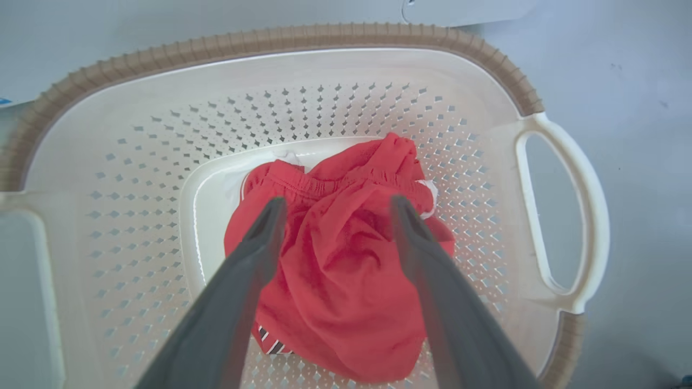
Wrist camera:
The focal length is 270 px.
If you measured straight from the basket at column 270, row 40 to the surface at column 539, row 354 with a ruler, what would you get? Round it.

approx. 0.25 m

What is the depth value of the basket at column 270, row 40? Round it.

approx. 0.15 m

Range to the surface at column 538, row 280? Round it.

approx. 0.18 m

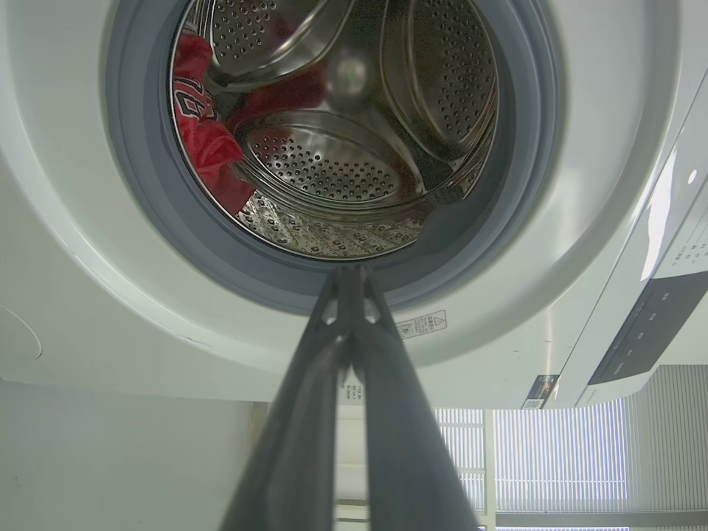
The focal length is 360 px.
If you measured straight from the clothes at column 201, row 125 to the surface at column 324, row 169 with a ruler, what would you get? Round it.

approx. 0.30 m

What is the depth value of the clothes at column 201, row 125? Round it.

approx. 0.44 m

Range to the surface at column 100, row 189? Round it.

approx. 0.32 m

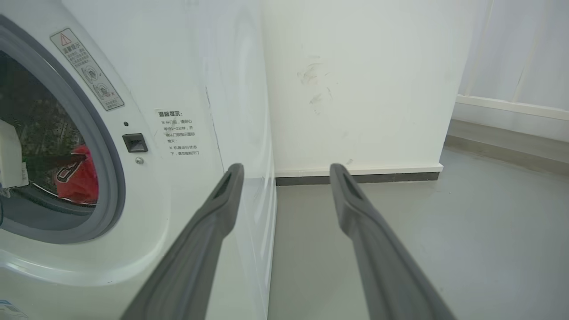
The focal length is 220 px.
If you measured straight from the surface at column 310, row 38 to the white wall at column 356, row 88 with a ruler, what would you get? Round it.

approx. 0.24 m

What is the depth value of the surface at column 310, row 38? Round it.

approx. 0.72 m

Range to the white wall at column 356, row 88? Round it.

approx. 0.78 m

